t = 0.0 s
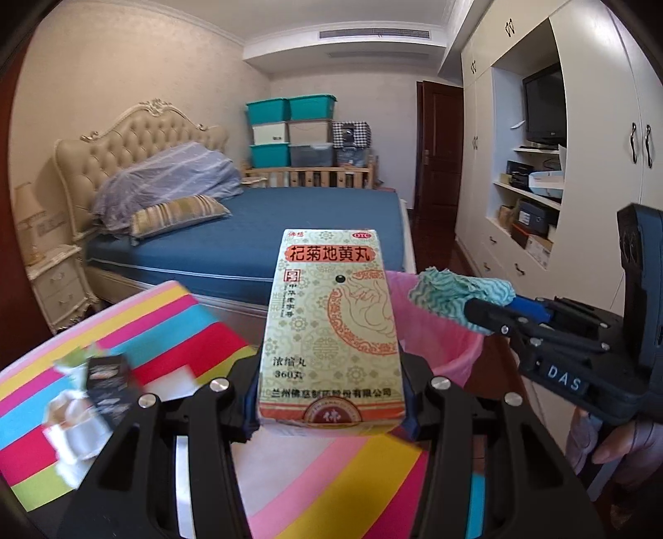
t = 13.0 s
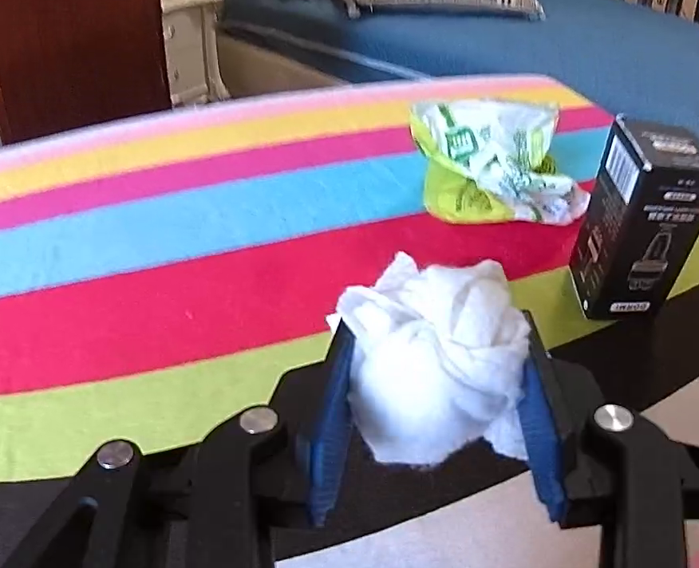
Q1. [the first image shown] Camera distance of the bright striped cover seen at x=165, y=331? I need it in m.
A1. approximately 0.3 meters

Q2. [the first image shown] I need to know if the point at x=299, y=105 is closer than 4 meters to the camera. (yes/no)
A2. yes

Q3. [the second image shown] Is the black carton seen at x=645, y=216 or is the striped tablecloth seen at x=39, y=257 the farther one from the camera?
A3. the striped tablecloth

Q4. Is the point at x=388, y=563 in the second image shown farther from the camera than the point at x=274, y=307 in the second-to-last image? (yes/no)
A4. yes

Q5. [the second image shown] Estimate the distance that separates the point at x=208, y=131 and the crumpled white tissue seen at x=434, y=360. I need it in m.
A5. approximately 0.3 meters

